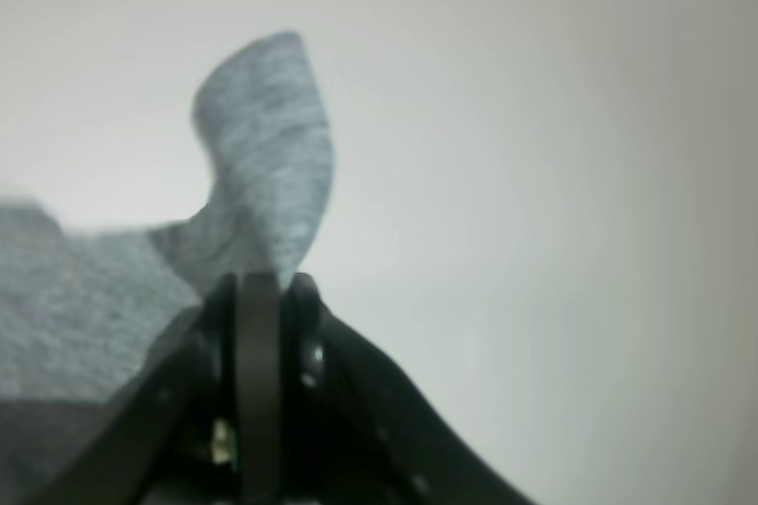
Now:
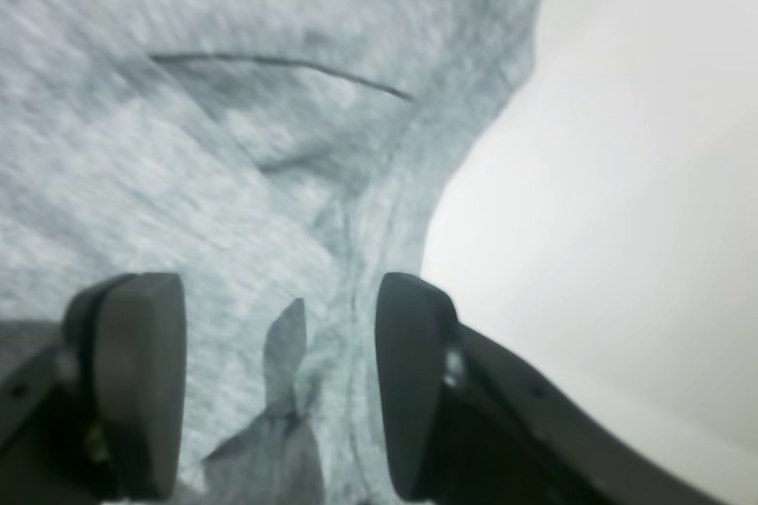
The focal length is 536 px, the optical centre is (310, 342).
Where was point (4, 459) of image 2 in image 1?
on the gripper
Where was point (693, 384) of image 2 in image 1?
out of view
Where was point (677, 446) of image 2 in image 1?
out of view
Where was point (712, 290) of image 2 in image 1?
out of view
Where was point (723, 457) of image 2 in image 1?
out of view
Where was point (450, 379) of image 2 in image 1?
on the gripper
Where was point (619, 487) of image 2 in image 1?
on the gripper
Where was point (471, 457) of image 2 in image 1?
on the gripper
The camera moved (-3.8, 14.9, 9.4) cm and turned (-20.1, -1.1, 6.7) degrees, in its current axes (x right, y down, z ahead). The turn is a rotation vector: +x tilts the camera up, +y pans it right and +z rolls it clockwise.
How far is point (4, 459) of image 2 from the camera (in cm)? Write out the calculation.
In image 1: it moves with the camera, so can't triangulate
Estimated depth ≈ 6.5 cm
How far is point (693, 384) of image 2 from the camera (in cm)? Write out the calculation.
In image 1: out of view, so can't triangulate
Estimated depth ≈ 26.1 cm
